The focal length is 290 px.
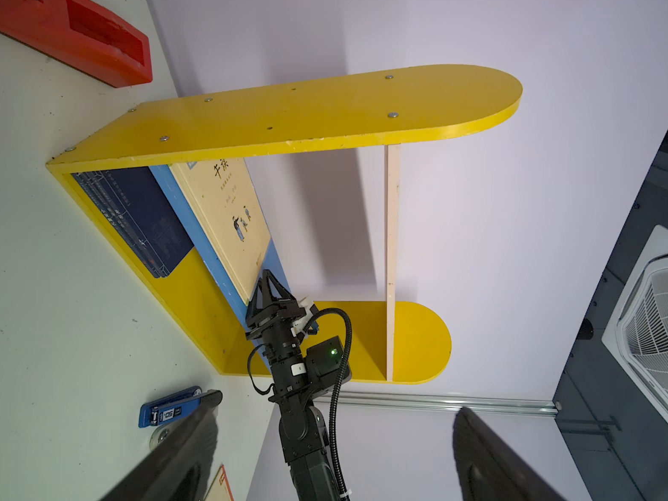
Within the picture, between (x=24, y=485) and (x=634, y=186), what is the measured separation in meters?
1.063

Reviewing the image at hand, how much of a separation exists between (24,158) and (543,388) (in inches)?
49.70

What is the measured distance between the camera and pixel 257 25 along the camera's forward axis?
1.751ft

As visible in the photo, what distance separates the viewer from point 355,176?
2.177 feet

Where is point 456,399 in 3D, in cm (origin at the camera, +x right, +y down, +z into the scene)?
(40.8, 46.3, 94.0)

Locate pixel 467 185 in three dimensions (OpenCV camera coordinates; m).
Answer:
(0.289, -0.131, 0.617)

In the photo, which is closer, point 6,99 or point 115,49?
point 6,99

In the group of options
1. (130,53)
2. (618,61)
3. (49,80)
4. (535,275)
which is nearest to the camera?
(49,80)

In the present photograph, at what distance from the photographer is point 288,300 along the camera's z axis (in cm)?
52.6

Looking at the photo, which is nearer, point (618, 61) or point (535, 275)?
point (618, 61)

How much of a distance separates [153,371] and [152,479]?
1.777 ft

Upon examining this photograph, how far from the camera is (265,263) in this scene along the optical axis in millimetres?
592

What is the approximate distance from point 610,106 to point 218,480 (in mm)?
1102

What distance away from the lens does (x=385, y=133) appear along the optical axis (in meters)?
0.260

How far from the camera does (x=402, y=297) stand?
78.3 centimetres

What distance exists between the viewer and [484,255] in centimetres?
69.3

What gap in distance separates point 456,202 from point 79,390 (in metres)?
0.720

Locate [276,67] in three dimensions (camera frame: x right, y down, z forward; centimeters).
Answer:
(-11.2, -33.5, 56.4)

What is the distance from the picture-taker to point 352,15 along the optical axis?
511 millimetres

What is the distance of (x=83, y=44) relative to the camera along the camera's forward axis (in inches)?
13.16

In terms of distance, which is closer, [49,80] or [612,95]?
[49,80]

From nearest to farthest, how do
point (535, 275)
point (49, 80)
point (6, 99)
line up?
point (6, 99), point (49, 80), point (535, 275)

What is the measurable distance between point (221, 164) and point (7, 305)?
0.291 m
